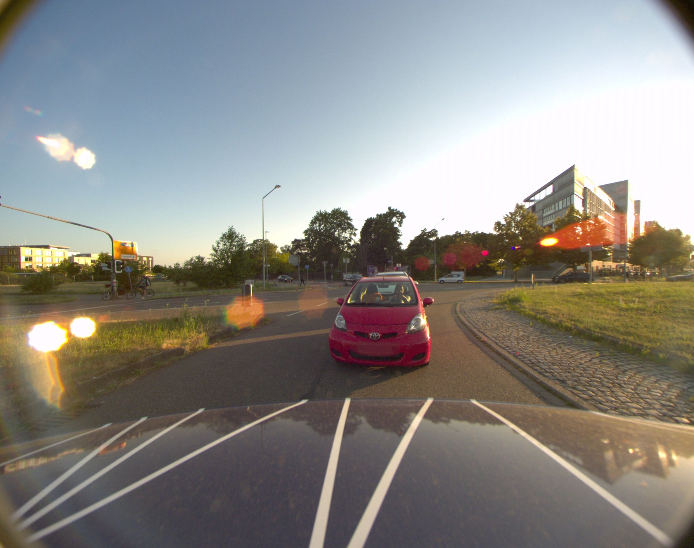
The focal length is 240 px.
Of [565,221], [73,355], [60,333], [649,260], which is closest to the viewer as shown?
[73,355]

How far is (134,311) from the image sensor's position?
12538 mm

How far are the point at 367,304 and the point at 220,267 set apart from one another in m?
29.7

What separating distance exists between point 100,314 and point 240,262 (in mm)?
18524

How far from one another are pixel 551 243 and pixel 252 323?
50.8 meters

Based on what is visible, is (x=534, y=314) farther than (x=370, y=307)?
Yes

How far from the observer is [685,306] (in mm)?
7921

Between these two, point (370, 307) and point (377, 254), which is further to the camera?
point (377, 254)

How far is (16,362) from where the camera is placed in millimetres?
4055

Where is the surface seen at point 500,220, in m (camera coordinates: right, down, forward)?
(26.62, -9.88, 42.54)

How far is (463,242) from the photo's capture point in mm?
41504

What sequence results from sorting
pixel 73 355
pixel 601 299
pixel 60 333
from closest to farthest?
pixel 73 355 → pixel 60 333 → pixel 601 299

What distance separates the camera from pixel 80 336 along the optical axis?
625 centimetres

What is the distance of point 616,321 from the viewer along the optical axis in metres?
6.36

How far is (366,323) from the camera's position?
12.6ft

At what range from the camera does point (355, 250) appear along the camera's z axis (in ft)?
194

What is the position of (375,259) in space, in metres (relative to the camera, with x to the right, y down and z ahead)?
(6.35, -4.03, 57.79)

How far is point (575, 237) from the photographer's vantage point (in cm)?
3935

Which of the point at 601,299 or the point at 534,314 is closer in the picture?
the point at 534,314

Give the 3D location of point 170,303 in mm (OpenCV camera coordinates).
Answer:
(-12046, 1775, 16536)

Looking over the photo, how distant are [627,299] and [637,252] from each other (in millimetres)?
64276

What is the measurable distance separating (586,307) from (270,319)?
36.3ft

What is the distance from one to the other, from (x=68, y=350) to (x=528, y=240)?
50.3m
